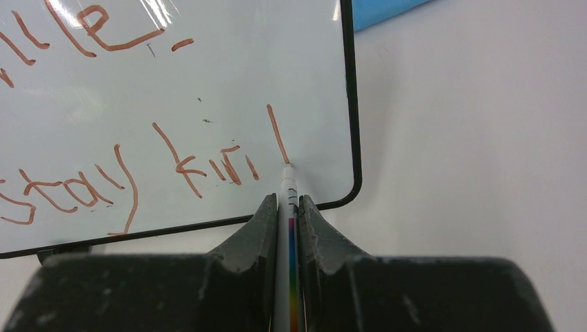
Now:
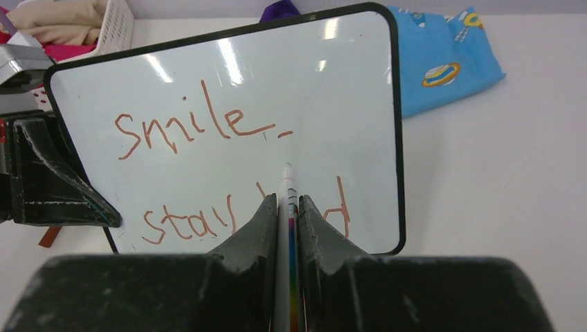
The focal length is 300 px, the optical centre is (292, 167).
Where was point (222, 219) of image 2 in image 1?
[115, 180]
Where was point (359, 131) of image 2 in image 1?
[294, 34]
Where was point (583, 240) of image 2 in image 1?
[542, 162]
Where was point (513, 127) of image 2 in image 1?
[472, 41]
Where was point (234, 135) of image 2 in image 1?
[101, 50]
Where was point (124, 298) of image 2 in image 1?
on the gripper
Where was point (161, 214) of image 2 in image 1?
[20, 182]
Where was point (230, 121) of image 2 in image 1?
[90, 26]
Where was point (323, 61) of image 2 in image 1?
out of view
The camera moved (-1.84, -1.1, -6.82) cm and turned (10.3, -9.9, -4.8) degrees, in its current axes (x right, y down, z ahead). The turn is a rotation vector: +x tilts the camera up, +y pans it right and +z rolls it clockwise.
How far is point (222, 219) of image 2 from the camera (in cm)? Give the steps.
Match in image 1: (115, 180)
Lens distortion: small
Corrected for the turn = (115, 180) rotated by (-10.3, 9.9, 4.8) degrees = (174, 220)
Parallax in x = 174 − 222 = -48 px
Pixels from centre = 174 − 292 = -118 px
Depth = (focal length × move right − pixels from centre × move ahead) / parallax = (300 × (-1.84) − (-118) × (-6.82)) / (-48) = (-552 − 804.76) / (-48) = -1356.76 / (-48) = 28.3 cm
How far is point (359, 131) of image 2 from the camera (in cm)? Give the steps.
Match in image 1: (294, 34)
Lens distortion: small
Corrected for the turn = (294, 34) rotated by (-10.3, 9.9, 4.8) degrees = (353, 95)
Parallax in y = 95 − 131 = -36 px
Pixels from centre = 95 − 167 = -72 px
Depth = (focal length × move down − pixels from centre × move ahead) / parallax = (300 × (-1.1) − (-72) × (-6.82)) / (-36) = (-330 − 491.04) / (-36) = -821.04 / (-36) = 22.8 cm
